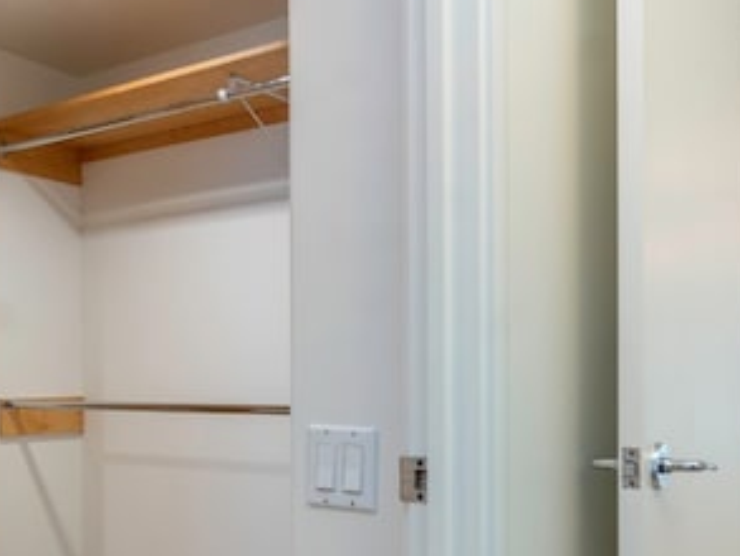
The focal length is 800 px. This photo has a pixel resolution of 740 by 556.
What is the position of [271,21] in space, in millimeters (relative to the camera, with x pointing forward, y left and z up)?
(3121, 345, 923)

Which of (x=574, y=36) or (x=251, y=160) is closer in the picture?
(x=574, y=36)

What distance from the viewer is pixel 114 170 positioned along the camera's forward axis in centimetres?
351

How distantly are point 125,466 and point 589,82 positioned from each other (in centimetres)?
266

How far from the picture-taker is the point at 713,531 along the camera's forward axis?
145 cm

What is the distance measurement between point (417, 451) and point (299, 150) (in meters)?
0.49

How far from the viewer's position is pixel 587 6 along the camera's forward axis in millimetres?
1375

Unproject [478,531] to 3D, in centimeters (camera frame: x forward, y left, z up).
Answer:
(96, -14, -32)

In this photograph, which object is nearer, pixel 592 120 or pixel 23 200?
pixel 592 120

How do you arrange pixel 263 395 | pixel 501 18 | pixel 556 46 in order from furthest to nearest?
pixel 263 395 > pixel 556 46 > pixel 501 18

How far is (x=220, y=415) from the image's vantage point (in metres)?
3.08

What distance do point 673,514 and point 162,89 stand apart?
2.23 meters

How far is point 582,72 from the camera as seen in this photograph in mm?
1339

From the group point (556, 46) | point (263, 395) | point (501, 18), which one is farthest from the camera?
point (263, 395)

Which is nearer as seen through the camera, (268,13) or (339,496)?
(339,496)

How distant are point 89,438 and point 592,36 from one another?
2822 mm

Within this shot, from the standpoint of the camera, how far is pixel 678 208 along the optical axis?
4.23 feet

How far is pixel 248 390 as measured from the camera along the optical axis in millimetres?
2986

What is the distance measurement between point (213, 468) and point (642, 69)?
240cm

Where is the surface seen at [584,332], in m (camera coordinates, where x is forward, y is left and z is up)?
(1.31, -0.36, -0.09)

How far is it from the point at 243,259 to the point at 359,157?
196 centimetres

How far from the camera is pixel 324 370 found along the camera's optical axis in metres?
1.15

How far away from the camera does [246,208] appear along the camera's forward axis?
308 centimetres
